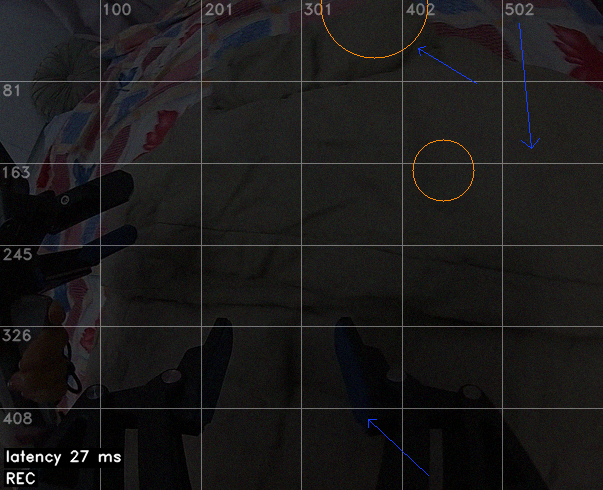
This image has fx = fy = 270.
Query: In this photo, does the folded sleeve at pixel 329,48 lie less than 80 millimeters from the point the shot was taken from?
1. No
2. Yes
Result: 1. No
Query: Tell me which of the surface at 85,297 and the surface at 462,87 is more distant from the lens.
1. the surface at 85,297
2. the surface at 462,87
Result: 1. the surface at 85,297
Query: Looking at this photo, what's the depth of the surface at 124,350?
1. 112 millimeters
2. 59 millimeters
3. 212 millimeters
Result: 3. 212 millimeters
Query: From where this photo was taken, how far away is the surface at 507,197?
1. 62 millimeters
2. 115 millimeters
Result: 2. 115 millimeters
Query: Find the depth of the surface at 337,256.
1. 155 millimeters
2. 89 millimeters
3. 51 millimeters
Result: 1. 155 millimeters
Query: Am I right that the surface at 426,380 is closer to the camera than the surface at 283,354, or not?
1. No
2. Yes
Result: 2. Yes
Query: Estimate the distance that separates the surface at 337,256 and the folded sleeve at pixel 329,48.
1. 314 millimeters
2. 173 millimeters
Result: 2. 173 millimeters
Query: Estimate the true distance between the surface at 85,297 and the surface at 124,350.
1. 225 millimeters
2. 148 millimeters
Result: 1. 225 millimeters
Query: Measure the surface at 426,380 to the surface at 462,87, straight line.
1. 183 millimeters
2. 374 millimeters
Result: 1. 183 millimeters
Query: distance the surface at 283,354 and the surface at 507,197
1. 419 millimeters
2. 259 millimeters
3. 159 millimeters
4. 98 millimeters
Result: 3. 159 millimeters
